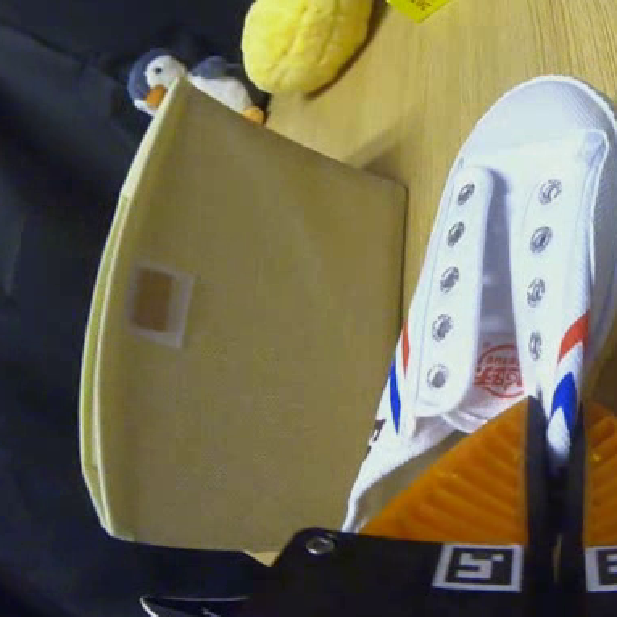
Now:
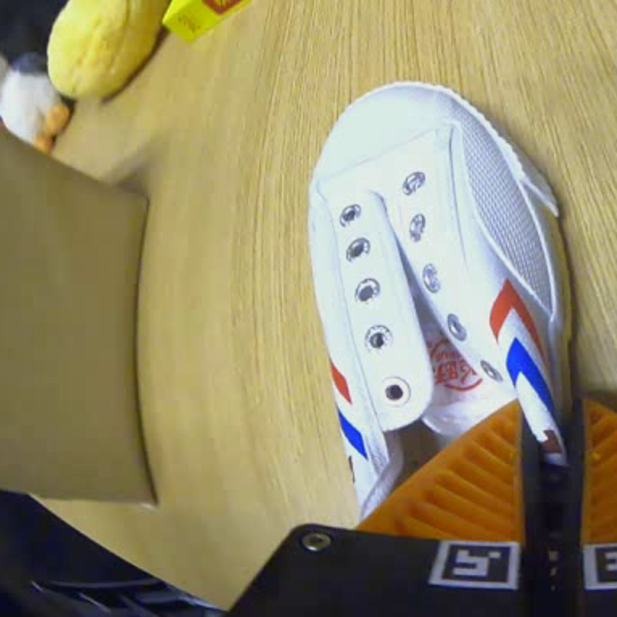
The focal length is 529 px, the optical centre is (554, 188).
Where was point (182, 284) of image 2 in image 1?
hidden
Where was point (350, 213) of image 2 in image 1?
out of view
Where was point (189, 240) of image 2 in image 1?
hidden
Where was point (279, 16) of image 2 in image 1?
out of view
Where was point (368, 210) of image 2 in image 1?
out of view
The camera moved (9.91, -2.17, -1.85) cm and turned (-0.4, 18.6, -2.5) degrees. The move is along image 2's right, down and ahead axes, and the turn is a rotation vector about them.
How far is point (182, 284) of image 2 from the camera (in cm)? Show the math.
Match in image 1: hidden, so can't triangulate
Estimated depth ~ 25.9 cm
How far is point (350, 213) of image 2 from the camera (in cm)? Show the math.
Match in image 1: out of view, so can't triangulate
Estimated depth ~ 18.0 cm
